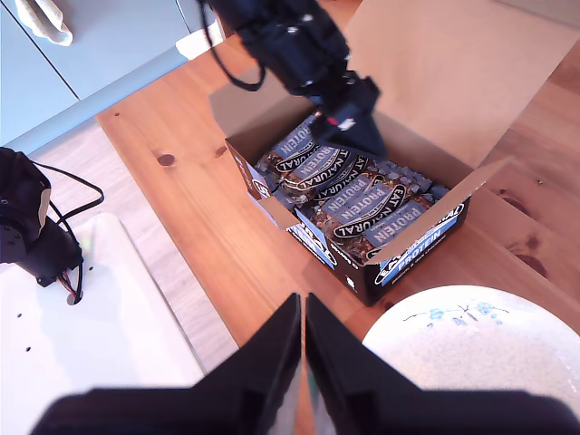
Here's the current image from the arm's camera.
Along the viewing direction, how far away is point [334, 61]? In m, please. Leave out the unit. -> 0.310
From where this photo was taken, how far away is point [406, 17]? In m, please. Leave out the unit. -> 0.442
So how far away from us is point [196, 240] in this picture? In m, please. Leave out the unit. -> 0.512
Is distance camera to point [87, 310] smaller than 0.2 m? Write 1 for yes and 0 for no. -> 0
